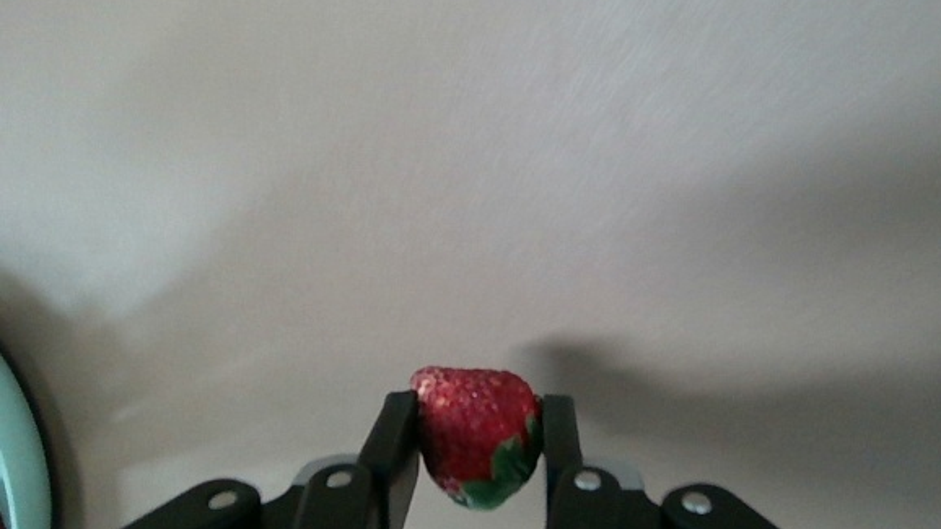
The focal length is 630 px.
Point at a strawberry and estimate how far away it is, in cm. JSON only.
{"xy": [479, 412], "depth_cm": 14.2}
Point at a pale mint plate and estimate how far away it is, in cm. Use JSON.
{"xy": [30, 467], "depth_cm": 29.6}
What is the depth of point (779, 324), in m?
0.17
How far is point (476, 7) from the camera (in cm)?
19.1
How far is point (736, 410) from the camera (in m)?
0.17
